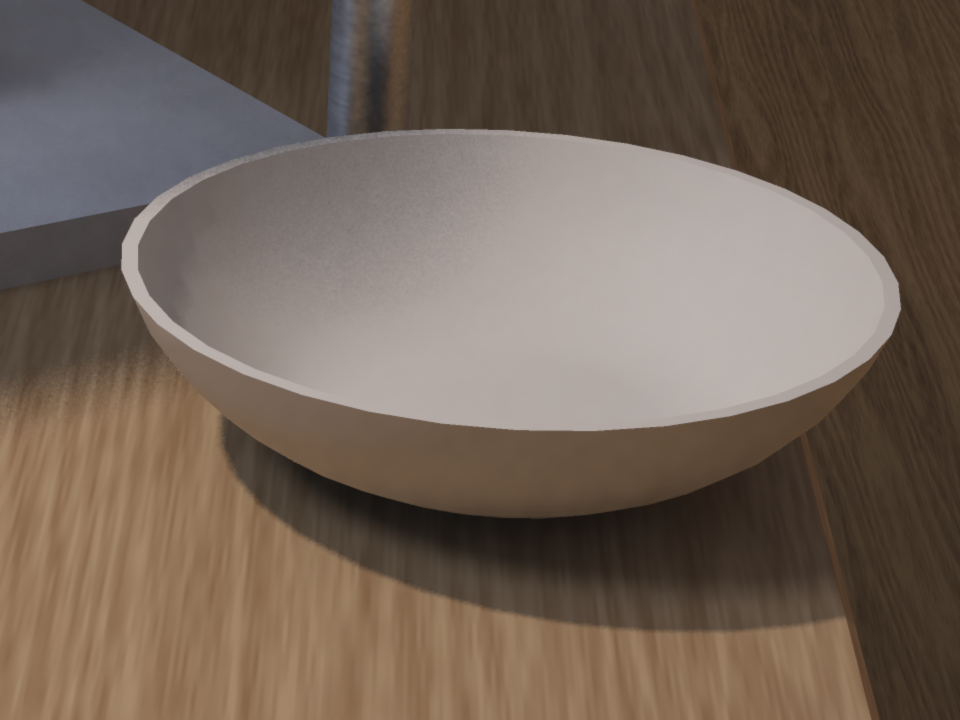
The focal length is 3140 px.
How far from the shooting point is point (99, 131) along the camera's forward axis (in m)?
0.711

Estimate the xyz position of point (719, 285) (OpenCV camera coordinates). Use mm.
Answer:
(48, -15, 635)

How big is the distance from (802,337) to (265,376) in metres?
0.123

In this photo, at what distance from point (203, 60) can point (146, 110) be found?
0.076 meters

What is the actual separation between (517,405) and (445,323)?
37mm

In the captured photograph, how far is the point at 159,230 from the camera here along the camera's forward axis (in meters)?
0.603

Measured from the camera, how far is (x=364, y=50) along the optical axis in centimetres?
68.3

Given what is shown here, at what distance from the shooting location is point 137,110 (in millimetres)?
725

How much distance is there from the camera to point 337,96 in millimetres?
691

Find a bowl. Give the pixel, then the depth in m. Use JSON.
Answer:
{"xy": [508, 314], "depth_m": 0.644}

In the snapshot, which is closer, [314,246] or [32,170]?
[314,246]

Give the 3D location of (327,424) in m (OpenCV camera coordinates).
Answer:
(-0.026, 0.011, 0.535)

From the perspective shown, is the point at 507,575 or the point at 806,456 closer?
the point at 507,575

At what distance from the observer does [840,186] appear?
2.452 m

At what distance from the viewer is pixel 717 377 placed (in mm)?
619

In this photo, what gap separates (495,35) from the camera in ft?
2.725

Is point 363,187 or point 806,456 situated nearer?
point 806,456

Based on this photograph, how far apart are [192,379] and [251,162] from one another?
84 mm
